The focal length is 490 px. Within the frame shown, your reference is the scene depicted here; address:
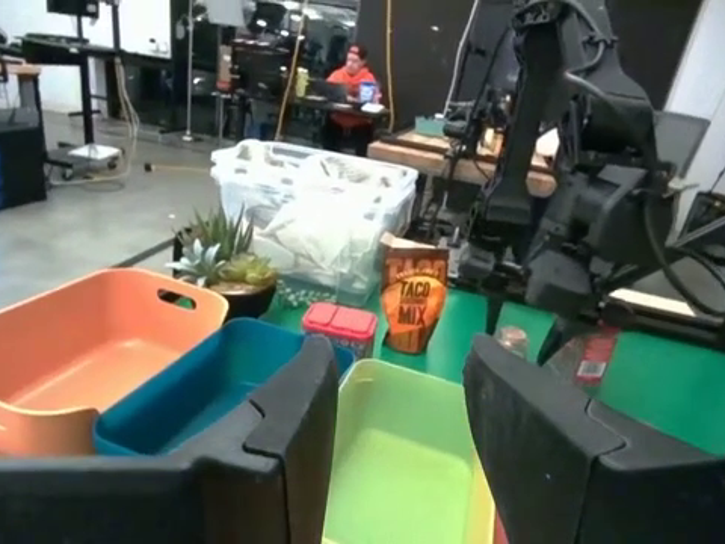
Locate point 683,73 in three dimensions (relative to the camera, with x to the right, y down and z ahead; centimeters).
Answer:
(271.8, -168.2, 417.3)

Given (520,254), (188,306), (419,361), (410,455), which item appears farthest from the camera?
(520,254)

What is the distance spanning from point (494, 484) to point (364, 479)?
1.108ft

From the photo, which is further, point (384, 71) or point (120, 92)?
point (120, 92)

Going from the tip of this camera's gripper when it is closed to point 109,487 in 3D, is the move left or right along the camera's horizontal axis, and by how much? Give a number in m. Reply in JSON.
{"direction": "left", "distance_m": 0.026}

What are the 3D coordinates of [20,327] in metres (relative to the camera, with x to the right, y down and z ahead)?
(-0.294, 0.047, 0.411)

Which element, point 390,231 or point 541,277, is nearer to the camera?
point 541,277

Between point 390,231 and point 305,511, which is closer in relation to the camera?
point 305,511

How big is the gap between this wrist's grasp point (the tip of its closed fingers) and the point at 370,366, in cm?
33.2

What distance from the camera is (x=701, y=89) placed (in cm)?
420.2

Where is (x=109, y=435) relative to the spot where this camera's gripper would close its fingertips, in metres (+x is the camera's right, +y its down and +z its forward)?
(-0.182, 0.092, 0.220)

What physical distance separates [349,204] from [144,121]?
484.1 centimetres

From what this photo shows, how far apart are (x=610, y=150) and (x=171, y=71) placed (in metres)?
4.88

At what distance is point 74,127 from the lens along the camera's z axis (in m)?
4.47

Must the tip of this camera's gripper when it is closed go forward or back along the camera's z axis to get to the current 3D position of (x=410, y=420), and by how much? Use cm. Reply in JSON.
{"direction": "forward", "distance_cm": 33.2}

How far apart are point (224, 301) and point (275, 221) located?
0.22 m

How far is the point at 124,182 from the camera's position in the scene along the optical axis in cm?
411.9

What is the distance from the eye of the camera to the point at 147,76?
4.59 metres

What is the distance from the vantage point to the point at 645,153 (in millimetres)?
444

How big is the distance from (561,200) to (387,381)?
236 millimetres

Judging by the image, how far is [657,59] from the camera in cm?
404.2

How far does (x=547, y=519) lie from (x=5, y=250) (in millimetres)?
3264

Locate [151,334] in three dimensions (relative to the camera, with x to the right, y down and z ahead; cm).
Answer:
(-22.4, 6.7, 51.3)

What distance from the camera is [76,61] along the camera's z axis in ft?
12.42

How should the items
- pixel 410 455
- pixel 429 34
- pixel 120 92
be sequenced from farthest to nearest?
pixel 120 92
pixel 429 34
pixel 410 455

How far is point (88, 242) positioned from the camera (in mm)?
2890

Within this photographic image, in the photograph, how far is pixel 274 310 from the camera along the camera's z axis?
0.64 meters
